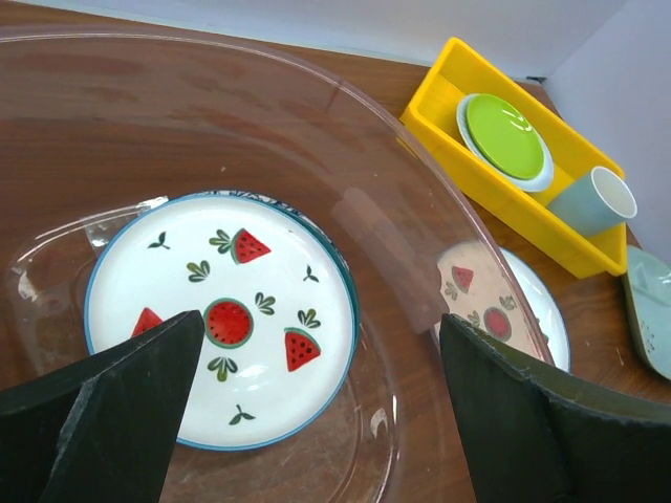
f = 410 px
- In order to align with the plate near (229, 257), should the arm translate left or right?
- Left!
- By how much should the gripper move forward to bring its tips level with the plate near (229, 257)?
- The plate near (229, 257): 15.0 cm.
